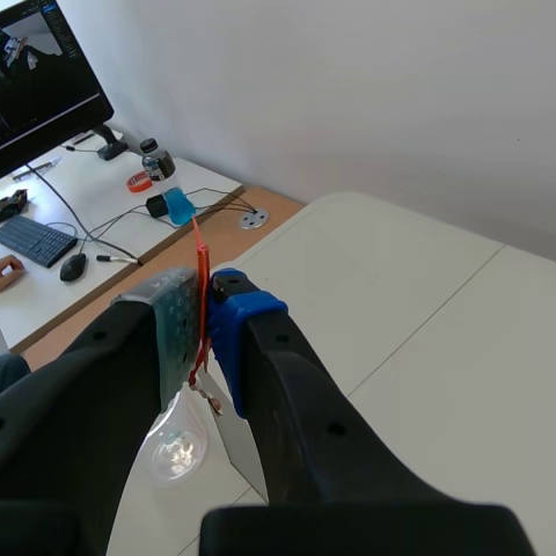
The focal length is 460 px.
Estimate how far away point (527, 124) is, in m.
0.554
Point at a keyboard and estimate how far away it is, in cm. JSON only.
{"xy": [42, 243], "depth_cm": 130.1}
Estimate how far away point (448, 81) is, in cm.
60.0
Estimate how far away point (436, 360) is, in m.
0.440
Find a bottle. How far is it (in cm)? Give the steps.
Pixel: (158, 162)
Edge pixels: (146, 139), (187, 221)
Size in pixels = √((187 − 146)² + (221 − 139)²) = 92 px
Actual size ≈ 22.6 cm
Distance = focal length × actual size ÷ size in pixels = 460 × 22.6 ÷ 92 = 113.0 cm
